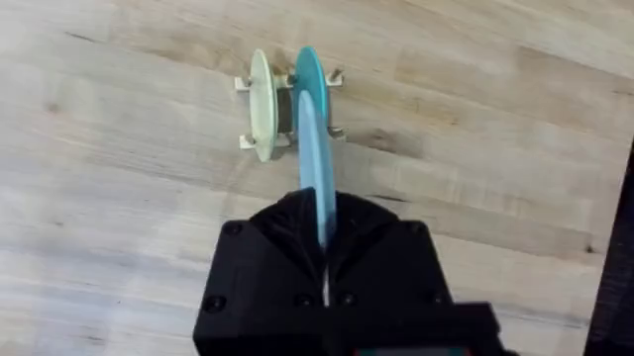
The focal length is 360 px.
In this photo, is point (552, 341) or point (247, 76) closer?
point (247, 76)

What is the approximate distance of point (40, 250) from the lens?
0.406 meters

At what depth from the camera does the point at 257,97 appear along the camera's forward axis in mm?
396

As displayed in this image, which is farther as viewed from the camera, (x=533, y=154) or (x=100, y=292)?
(x=533, y=154)

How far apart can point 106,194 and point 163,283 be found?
12.3 centimetres

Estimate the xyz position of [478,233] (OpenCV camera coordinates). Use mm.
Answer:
(213, 83, 490)

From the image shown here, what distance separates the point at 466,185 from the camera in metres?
0.484

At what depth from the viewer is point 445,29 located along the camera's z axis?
470 mm

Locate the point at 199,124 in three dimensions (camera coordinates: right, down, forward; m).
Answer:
(-0.143, -0.058, 0.427)

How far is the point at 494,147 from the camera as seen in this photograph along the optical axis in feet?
1.600

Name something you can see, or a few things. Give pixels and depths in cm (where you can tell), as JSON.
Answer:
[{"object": "cream plate", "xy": [260, 103]}, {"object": "dish rack", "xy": [337, 75], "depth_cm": 42.6}]

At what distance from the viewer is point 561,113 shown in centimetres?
50.1

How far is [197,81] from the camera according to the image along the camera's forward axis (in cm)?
42.5

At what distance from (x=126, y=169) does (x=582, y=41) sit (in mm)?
620

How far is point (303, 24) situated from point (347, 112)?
0.119m

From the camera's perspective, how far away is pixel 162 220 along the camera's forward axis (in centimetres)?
42.5

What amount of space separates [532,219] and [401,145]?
0.216 m
